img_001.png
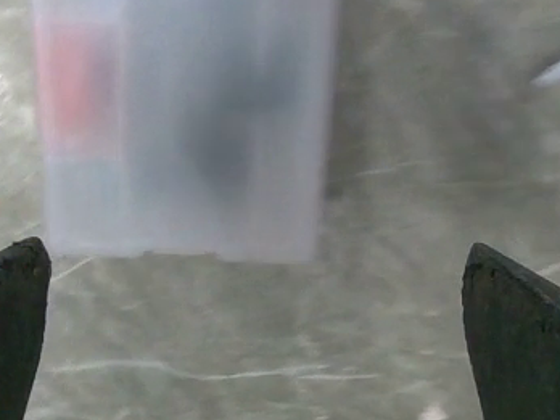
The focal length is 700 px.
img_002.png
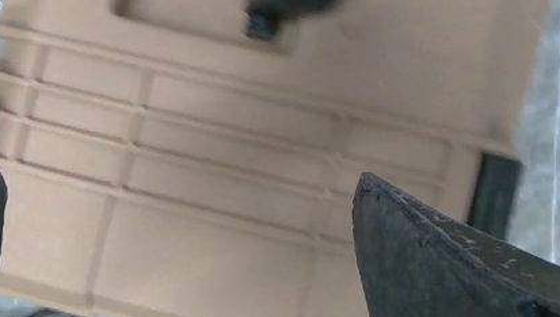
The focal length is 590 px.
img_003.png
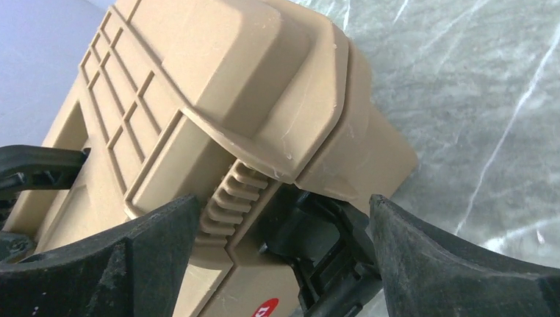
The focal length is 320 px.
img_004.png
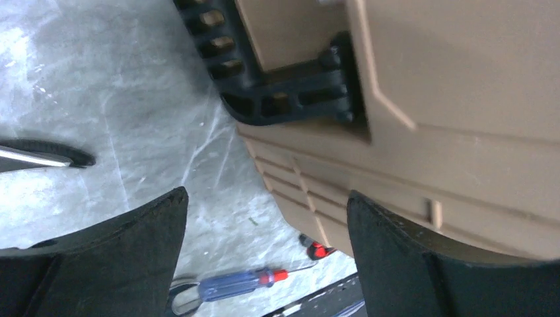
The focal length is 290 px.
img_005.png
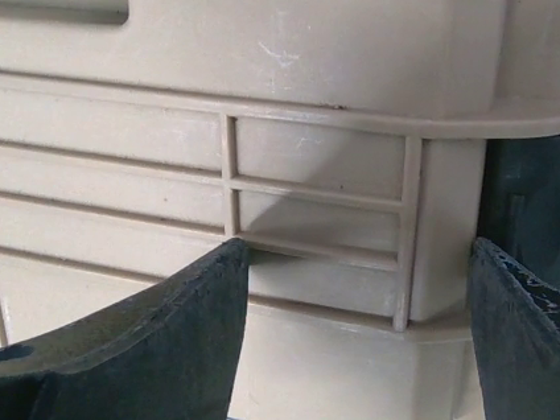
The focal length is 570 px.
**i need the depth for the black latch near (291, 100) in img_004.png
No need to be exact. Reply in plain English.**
From where the picture was taken, the black latch near (291, 100) in img_004.png is about 0.13 m away.

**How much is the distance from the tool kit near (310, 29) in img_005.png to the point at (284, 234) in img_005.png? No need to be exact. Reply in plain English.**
A straight line from the tool kit near (310, 29) in img_005.png to the point at (284, 234) in img_005.png would be 0.05 m long.

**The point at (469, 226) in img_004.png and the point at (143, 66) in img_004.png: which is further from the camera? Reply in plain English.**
In terms of distance to the camera, between the point at (469, 226) in img_004.png and the point at (143, 66) in img_004.png the larger belongs to the point at (143, 66) in img_004.png.

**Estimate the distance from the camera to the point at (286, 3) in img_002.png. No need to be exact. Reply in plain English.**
The camera sees the point at (286, 3) in img_002.png at a depth of 0.21 m.

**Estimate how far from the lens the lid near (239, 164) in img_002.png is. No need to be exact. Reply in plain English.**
The distance between the lens and the lid near (239, 164) in img_002.png is 0.24 m.

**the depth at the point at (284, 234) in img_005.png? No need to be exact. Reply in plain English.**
The depth of the point at (284, 234) in img_005.png is 0.15 m.

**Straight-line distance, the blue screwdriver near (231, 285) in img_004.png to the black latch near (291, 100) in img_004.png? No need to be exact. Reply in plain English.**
The distance separating the blue screwdriver near (231, 285) in img_004.png and the black latch near (291, 100) in img_004.png is roughly 0.23 m.

